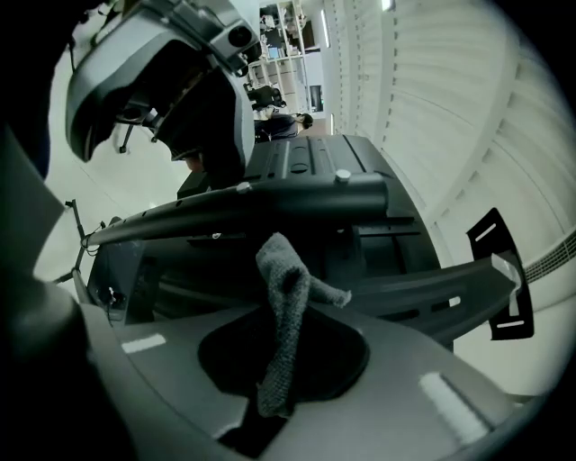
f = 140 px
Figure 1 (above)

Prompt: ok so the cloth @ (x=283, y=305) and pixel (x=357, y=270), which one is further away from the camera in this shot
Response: pixel (x=357, y=270)

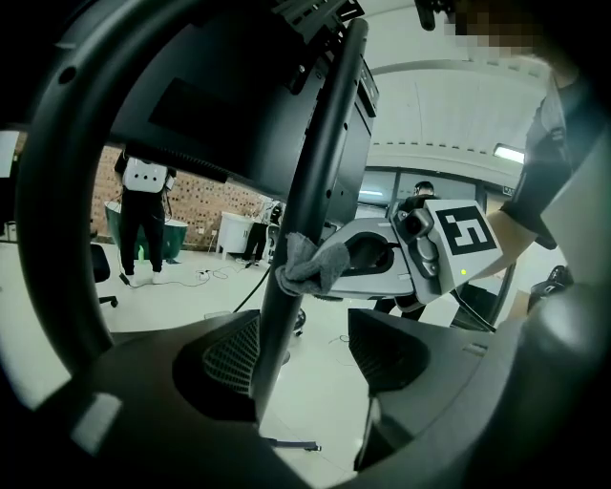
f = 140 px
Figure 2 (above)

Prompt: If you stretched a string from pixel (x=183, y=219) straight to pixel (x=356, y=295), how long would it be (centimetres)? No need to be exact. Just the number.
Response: 292

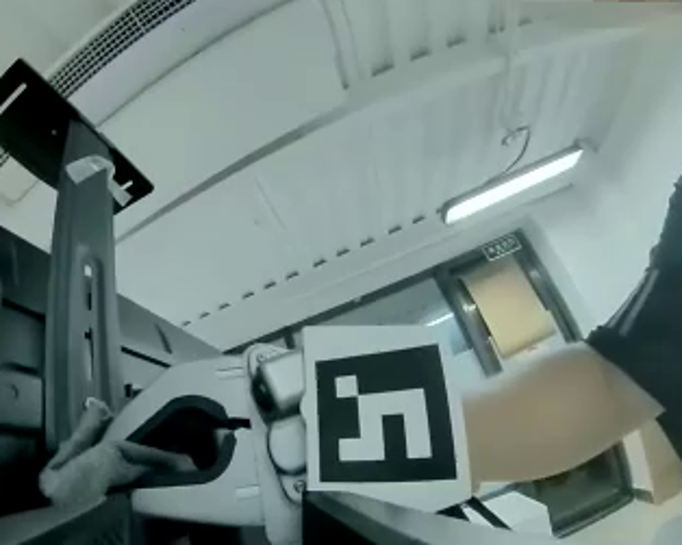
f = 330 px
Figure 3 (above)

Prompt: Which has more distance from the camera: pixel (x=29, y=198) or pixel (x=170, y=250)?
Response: pixel (x=170, y=250)

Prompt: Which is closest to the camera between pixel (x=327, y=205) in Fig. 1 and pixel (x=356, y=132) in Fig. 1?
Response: pixel (x=327, y=205) in Fig. 1

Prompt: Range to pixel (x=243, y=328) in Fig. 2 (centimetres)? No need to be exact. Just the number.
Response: 7

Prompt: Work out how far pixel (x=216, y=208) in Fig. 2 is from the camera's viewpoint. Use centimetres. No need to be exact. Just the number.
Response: 243

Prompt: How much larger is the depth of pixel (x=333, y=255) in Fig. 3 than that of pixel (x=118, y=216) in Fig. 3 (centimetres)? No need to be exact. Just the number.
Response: 188

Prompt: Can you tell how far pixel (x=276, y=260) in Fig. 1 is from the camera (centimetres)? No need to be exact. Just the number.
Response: 10

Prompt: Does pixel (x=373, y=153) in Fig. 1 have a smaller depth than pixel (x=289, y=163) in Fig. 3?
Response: Yes.

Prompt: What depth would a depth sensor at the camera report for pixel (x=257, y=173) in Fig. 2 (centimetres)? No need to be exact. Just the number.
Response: 19

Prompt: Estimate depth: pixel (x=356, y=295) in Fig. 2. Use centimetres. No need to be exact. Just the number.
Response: 13

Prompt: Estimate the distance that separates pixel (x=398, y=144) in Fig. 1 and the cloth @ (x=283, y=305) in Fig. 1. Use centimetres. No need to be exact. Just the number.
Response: 268

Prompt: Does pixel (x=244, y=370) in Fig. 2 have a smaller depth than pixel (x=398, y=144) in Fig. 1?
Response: Yes.

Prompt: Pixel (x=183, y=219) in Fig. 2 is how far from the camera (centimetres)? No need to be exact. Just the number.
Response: 206

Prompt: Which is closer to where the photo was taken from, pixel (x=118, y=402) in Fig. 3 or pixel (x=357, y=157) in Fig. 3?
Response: pixel (x=118, y=402) in Fig. 3

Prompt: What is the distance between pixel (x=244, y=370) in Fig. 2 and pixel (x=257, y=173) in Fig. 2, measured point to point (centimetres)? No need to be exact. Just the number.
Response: 21

